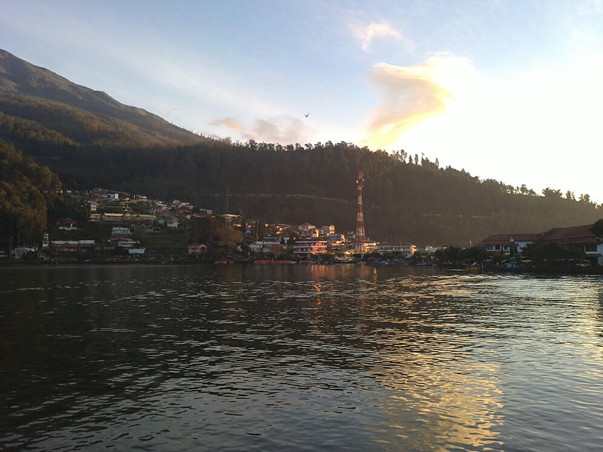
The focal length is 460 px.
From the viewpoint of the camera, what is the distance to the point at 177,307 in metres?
40.0

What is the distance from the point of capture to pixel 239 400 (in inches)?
599

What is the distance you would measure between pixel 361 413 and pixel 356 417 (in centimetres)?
37

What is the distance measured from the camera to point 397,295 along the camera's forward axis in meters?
50.9

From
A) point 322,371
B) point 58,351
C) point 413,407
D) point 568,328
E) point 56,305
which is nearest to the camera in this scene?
point 413,407

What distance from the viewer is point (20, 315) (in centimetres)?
3419

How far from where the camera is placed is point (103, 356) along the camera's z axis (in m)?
21.2

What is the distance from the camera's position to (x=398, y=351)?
894 inches

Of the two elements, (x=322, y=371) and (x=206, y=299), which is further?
(x=206, y=299)

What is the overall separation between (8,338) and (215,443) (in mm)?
19565

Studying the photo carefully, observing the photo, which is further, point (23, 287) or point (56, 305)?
point (23, 287)

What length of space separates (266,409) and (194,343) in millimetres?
11234

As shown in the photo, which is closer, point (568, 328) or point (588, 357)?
point (588, 357)

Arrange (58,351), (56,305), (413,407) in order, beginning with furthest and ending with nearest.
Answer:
(56,305)
(58,351)
(413,407)

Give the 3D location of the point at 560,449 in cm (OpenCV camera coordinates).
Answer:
(657, 569, 1159)

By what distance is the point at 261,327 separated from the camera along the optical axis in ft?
97.9

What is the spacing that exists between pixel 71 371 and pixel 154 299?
2777 cm

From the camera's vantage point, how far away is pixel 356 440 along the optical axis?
12.1 meters

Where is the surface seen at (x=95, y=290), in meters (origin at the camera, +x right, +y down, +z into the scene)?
(-24.33, 7.67, 54.00)

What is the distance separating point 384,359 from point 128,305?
2777cm

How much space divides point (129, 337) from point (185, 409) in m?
13.0

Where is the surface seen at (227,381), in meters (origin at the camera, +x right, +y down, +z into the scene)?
(-2.83, 5.93, 17.38)

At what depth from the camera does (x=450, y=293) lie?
53.8 meters
